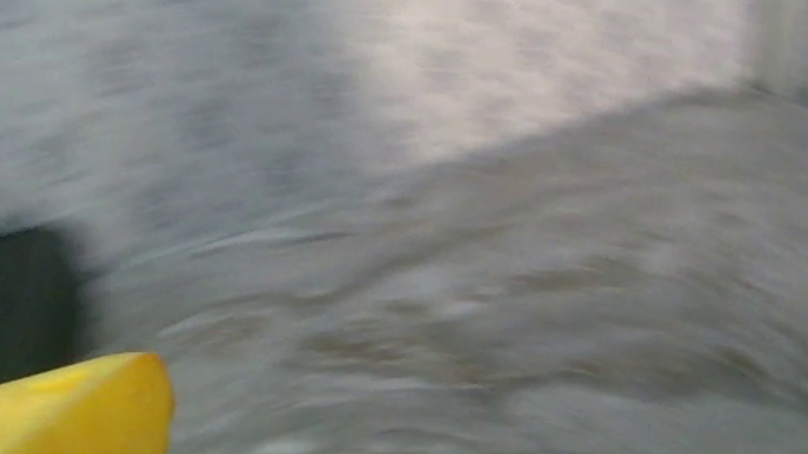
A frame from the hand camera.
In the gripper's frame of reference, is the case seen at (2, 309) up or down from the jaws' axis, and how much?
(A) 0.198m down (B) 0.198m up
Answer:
(A) 0.198m down
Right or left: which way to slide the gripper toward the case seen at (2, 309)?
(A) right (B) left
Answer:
(B) left
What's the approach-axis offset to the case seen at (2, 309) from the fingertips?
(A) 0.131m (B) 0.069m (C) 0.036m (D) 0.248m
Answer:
(D) 0.248m
